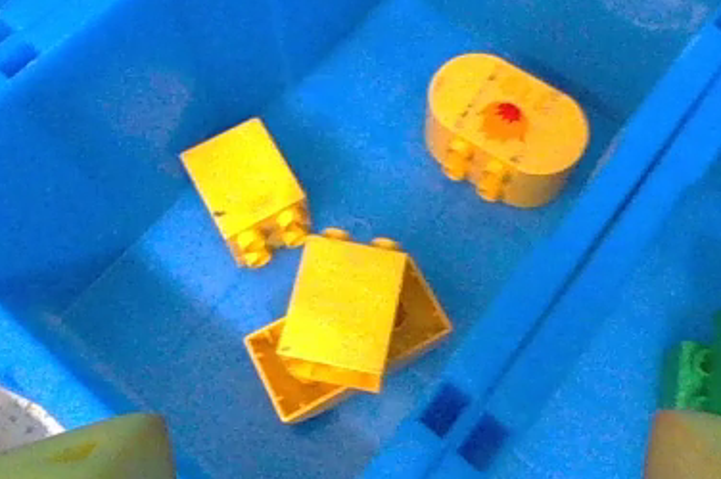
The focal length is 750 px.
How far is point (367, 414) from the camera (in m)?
0.263
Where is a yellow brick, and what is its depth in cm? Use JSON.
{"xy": [244, 179], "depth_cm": 26.9}
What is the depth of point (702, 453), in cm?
7.8
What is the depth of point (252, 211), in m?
0.264
